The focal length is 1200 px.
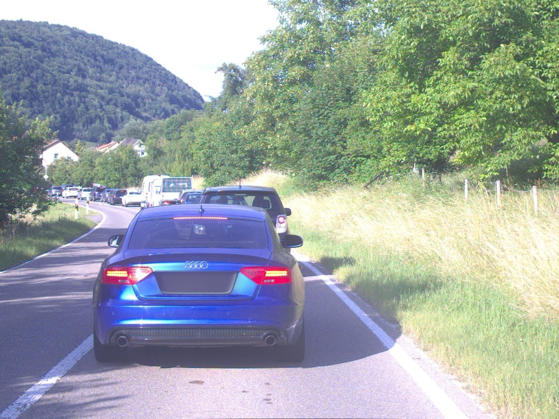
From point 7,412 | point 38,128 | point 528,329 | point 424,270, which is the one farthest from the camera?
point 38,128

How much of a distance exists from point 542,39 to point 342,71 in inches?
1146

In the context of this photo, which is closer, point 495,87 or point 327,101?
point 495,87

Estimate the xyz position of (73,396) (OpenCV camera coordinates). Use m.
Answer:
(-1.51, 1.36, 8.78)

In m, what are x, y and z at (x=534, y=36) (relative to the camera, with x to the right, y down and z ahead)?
(6.35, -4.29, 29.72)

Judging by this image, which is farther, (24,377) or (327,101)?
(327,101)

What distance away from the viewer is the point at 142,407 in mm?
8394

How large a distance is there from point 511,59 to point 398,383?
2023cm

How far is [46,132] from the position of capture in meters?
39.1

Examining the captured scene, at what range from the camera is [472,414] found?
27.1 ft

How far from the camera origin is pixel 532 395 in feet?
26.4

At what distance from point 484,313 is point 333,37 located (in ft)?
168

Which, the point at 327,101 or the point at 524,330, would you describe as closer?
the point at 524,330

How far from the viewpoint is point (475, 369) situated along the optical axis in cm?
971

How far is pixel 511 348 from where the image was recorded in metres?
10.3

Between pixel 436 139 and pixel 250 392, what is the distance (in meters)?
29.0

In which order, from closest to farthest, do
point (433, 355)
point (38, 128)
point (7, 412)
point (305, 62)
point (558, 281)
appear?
point (7, 412)
point (433, 355)
point (558, 281)
point (38, 128)
point (305, 62)

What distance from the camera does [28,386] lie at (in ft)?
30.0

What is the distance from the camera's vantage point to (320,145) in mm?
61156

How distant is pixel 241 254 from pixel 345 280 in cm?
1112

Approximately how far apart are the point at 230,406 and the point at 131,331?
4.24 ft

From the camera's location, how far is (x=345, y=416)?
8.11 metres

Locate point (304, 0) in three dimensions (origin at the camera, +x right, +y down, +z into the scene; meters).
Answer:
(1.40, -11.75, 67.62)
